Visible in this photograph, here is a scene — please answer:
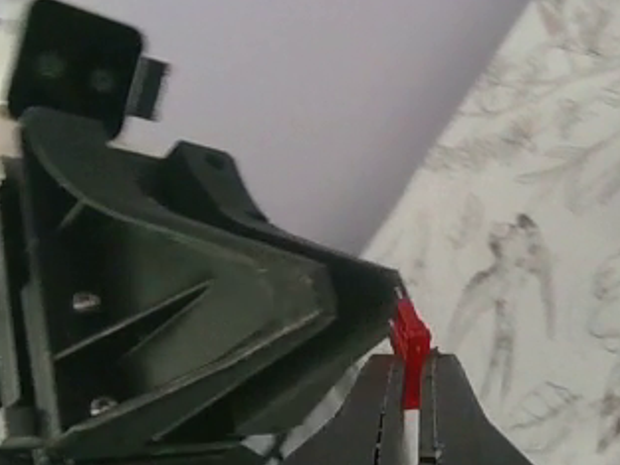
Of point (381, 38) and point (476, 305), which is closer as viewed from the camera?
point (476, 305)

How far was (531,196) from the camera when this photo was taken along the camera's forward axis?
51.3 centimetres

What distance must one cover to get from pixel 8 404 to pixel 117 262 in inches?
1.85

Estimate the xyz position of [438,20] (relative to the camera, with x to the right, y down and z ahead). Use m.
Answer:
(0.110, -0.180, 0.663)

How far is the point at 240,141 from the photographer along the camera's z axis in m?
0.685

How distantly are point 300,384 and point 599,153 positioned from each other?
0.342 m

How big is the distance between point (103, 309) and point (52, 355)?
0.018 metres

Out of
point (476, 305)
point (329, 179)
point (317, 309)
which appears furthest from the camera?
point (329, 179)

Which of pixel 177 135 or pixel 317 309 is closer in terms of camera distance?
pixel 317 309

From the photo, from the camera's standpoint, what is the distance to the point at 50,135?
0.227 metres

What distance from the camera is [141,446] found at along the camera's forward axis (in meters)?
0.199

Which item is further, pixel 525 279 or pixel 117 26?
pixel 525 279

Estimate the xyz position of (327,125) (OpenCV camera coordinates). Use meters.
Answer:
(0.017, -0.092, 0.689)

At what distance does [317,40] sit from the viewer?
2.159 ft

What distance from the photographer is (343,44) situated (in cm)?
66.1

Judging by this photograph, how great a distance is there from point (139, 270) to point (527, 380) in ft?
0.963

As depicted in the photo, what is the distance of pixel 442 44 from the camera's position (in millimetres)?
672

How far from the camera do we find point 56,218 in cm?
22.1

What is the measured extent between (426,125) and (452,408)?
610 mm

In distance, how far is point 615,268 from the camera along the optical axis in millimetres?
412

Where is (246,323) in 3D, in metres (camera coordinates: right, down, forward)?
(-0.013, 0.020, 0.173)

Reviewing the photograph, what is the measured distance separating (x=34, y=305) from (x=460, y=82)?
21.28 inches

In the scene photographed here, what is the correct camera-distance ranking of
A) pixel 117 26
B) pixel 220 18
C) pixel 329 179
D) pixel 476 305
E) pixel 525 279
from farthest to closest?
pixel 329 179
pixel 220 18
pixel 476 305
pixel 525 279
pixel 117 26
